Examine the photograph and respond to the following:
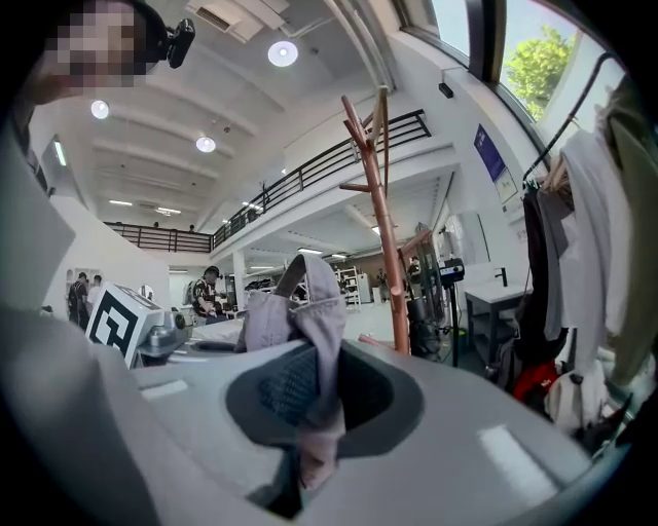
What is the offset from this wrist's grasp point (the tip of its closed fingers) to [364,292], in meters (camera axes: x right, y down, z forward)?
(1.290, 1.059, 5.647)

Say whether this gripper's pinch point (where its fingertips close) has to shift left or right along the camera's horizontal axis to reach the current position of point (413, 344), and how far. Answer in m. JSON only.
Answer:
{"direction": "right", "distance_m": 0.183}

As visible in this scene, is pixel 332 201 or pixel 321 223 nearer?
pixel 332 201

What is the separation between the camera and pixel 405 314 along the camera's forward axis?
11.55 inches

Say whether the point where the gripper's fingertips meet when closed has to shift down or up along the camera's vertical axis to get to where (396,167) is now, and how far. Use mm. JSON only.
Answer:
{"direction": "up", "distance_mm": 1423}

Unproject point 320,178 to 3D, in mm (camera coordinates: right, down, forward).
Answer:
(-203, -1659, 2804)

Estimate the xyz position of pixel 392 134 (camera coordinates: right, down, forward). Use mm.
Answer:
(1075, -2258, 2143)

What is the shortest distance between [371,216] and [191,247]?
20.291ft

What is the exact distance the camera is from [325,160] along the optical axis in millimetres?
2722

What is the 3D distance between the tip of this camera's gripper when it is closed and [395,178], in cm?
241.2

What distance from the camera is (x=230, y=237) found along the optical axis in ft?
13.101

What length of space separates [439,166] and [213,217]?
7.003 m

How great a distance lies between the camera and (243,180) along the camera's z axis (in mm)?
4170

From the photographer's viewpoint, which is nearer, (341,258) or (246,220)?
(246,220)

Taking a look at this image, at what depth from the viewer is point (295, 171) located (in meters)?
3.088

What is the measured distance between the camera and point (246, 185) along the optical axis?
426.5 cm

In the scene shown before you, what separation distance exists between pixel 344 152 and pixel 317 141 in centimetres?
99.4

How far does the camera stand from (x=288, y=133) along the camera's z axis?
3.388 metres

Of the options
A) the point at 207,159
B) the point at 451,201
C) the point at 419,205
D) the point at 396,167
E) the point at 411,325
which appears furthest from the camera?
the point at 207,159

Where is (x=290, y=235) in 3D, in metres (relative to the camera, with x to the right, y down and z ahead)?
(-1.031, -0.701, 3.873)

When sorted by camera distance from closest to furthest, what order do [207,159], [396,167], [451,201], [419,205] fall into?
[396,167], [451,201], [419,205], [207,159]

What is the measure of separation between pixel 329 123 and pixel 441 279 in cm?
396.2

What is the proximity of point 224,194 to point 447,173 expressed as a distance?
6265 millimetres

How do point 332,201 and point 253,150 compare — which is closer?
point 332,201

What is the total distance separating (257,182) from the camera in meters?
4.103

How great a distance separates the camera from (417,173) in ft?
5.847

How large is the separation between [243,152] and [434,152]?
17.718ft
